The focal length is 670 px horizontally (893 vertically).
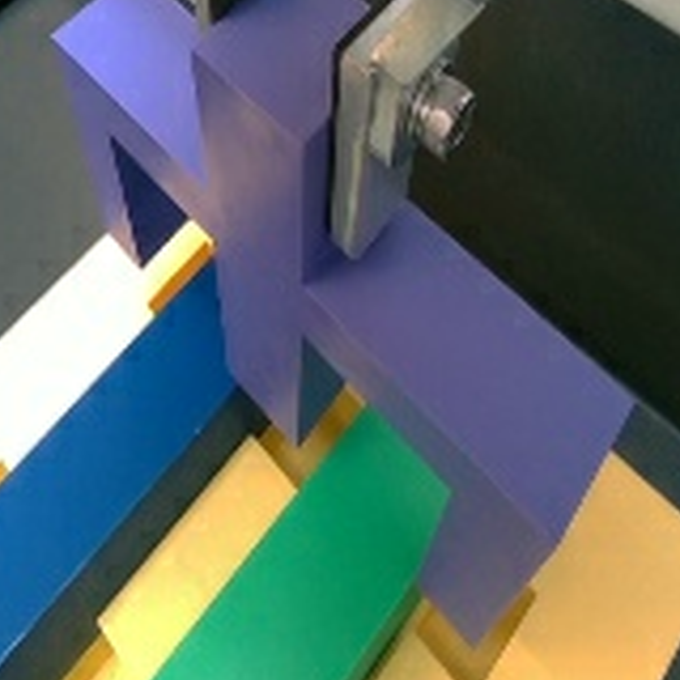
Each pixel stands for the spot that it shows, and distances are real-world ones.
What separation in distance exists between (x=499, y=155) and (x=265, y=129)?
0.648 feet

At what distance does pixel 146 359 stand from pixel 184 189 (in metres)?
0.062

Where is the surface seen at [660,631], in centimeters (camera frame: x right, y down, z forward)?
(9.4, 6.4, 21.0)

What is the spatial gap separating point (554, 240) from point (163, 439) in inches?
7.33

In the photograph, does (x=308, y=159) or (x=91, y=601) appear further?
(x=91, y=601)

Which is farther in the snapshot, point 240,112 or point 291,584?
point 291,584

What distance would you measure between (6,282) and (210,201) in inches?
8.69

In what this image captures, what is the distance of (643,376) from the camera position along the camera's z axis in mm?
296

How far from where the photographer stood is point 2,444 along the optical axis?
0.236m

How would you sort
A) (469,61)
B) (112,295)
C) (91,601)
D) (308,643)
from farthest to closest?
(469,61)
(112,295)
(91,601)
(308,643)

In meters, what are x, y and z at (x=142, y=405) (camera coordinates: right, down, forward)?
(-0.064, 0.016, 0.210)

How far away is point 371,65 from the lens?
0.114m

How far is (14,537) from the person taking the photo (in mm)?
193

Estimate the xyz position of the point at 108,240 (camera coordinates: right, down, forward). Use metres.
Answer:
(-0.099, -0.032, 0.274)

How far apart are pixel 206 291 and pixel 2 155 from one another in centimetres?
21.9

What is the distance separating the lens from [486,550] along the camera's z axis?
0.522 ft

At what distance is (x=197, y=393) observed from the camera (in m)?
0.212

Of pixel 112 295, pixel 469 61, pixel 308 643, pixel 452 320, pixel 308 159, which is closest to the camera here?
pixel 308 159

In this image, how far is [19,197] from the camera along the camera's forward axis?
1.164 ft

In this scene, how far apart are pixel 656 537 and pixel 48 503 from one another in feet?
0.621

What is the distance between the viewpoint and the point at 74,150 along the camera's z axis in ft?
1.210

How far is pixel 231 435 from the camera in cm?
22.5
